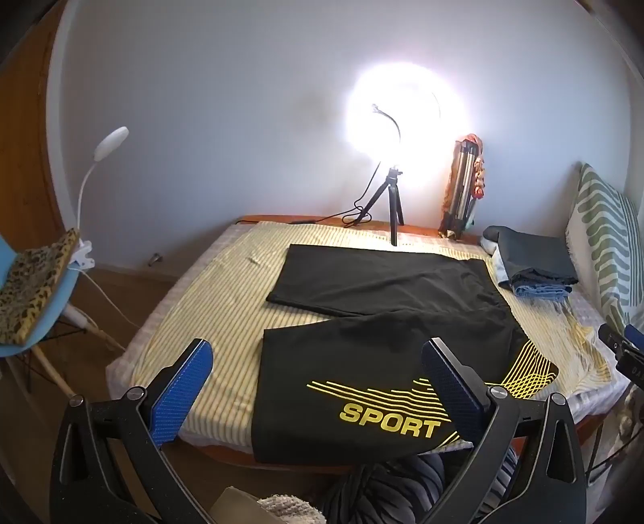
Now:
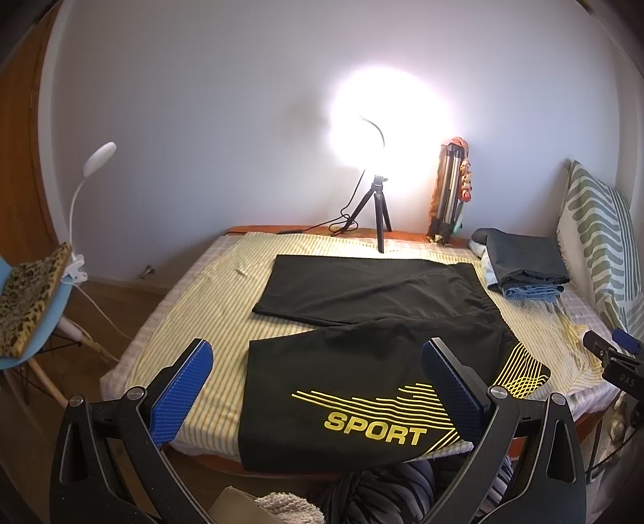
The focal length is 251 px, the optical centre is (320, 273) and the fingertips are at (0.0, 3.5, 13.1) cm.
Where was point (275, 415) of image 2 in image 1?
[289, 406]
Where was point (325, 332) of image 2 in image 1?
[341, 322]
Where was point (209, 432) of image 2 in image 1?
[221, 422]
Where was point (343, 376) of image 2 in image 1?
[358, 367]
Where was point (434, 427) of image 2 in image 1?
[447, 420]
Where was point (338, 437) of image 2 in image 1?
[353, 429]
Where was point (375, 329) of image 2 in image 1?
[390, 320]
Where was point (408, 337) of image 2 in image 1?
[423, 330]
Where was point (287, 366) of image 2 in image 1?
[302, 355]
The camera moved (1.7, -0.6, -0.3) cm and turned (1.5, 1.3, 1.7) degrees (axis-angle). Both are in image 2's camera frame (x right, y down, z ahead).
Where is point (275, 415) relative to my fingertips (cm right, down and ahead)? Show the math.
In image 1: (289, 406)
Lens distortion: too large to triangulate
Depth: about 26.1 cm
Right of the camera: about -5.4 cm
Down from the camera: about 17.0 cm
Offset = (right, down, depth) - fingertips = (-5.4, 17.0, 26.1) - (0.0, 3.5, 13.1) = (-5.4, 13.5, 13.0) cm
If I closed now, would that point be between the fingertips? no
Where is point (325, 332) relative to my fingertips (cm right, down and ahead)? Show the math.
In image 1: (341, 322)
Lens distortion: small
With the camera's turn undone = (341, 322) rotated by (-1.5, -1.3, -1.7) degrees = (337, 328)
Shift in x = 337 - 325 = 12 px
Pixels from centre = 337 - 320 = 17 px
Depth = (focal length * move right - pixels from centre * move ahead) / shift = (251 * 1.7 - 17 * (-0.3)) / 12 = (426.7 - (-5.1)) / 12 = 431.8 / 12 = 36.0 cm
Right of the camera: about 0.8 cm
Down from the camera: about 8.7 cm
Offset = (right, down, depth) - fingertips = (0.8, 8.7, 36.0) - (0.0, 3.5, 13.1) = (0.8, 5.2, 22.9) cm
If I closed now, would that point be between the fingertips? no
